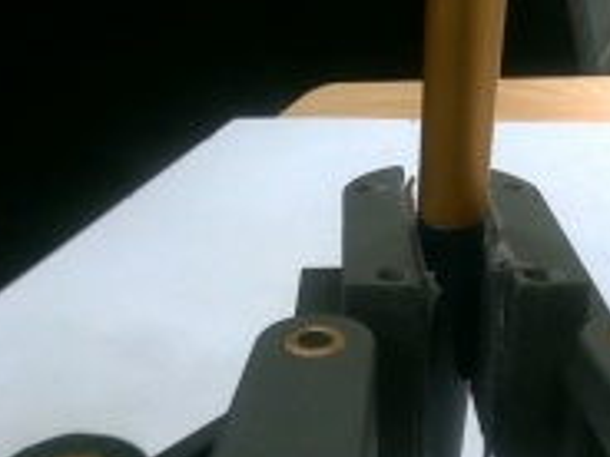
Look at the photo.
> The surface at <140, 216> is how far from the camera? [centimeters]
around 55 cm
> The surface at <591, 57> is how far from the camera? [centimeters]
around 155 cm
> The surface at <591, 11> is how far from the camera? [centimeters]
around 155 cm
